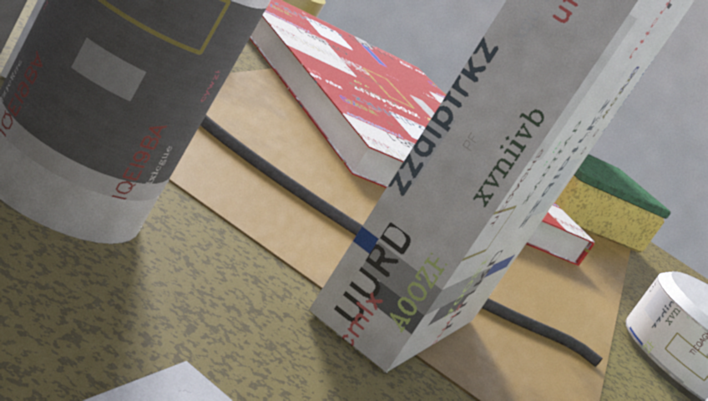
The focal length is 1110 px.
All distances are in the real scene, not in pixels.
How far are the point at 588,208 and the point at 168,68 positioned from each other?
425mm

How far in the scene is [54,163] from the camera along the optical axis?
29.6 centimetres

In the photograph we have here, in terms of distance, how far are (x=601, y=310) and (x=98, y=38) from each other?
33.0 cm

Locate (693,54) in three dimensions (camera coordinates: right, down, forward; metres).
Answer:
(0.324, -0.139, 1.056)

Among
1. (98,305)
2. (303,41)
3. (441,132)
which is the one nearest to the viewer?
(98,305)

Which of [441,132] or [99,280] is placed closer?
[99,280]

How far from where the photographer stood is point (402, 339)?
0.334 meters

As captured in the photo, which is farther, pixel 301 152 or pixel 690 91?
pixel 690 91

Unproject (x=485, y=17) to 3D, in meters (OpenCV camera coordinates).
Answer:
(0.131, -0.181, 1.098)

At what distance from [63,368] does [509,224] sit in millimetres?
160

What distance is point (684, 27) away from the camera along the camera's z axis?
3.457ft

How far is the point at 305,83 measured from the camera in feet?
1.870

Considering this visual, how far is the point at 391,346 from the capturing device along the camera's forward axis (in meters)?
0.335

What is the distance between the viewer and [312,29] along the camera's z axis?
675 millimetres

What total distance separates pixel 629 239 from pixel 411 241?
40.2 cm

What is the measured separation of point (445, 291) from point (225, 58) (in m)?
0.097

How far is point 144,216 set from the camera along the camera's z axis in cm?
32.2

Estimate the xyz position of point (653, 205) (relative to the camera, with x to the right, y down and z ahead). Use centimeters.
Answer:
(18.8, 0.3, 69.3)

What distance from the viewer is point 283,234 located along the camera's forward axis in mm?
393

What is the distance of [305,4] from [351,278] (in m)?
0.443

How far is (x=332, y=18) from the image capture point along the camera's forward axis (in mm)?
1135

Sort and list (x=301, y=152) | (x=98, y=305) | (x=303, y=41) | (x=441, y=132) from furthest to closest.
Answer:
(x=303, y=41) > (x=301, y=152) > (x=441, y=132) > (x=98, y=305)

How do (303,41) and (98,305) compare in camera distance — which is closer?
(98,305)
